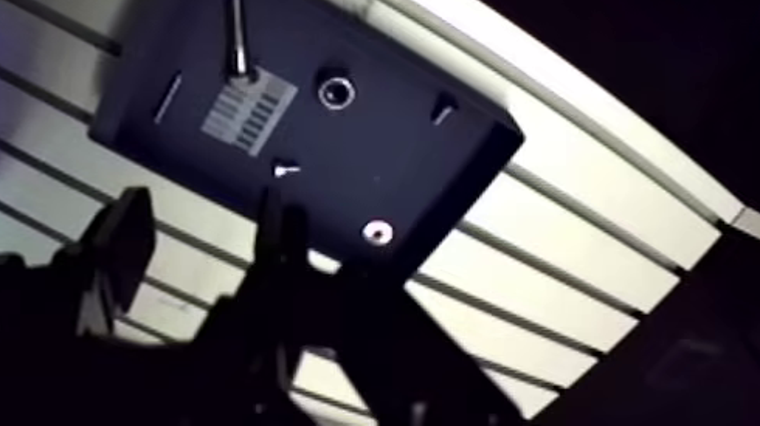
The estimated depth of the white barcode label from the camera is thirteen inches.
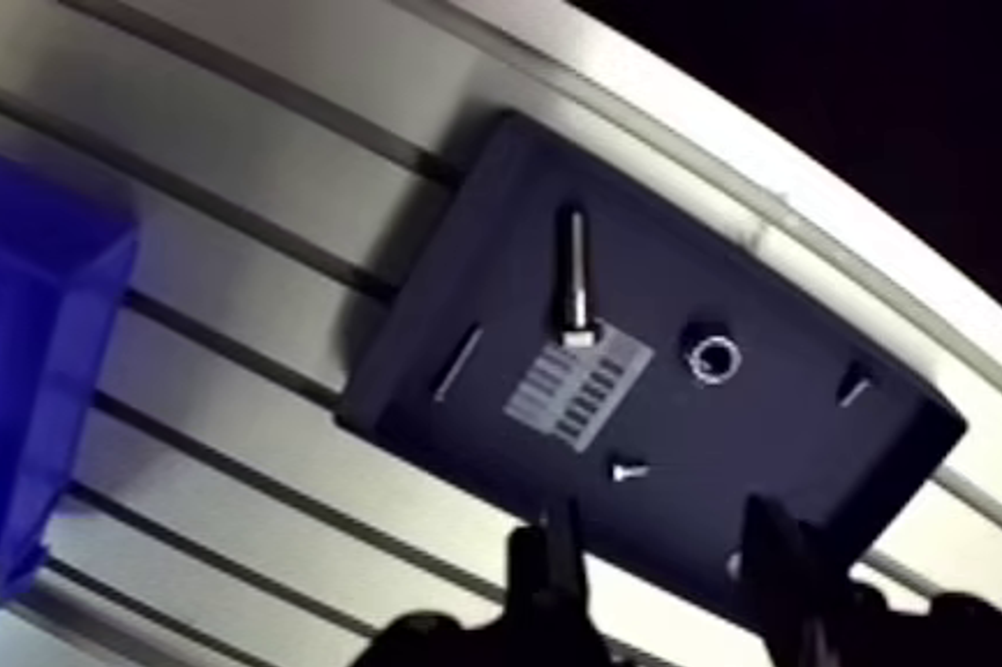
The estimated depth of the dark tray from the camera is thirteen inches.
